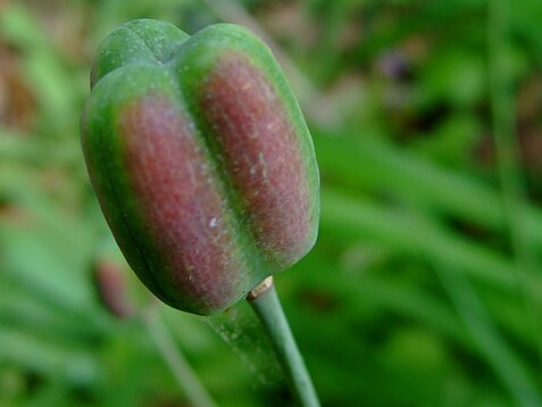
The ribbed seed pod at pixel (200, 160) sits 12.7 centimeters from the camera.
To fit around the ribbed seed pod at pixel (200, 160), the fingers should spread 2.0 centimeters.
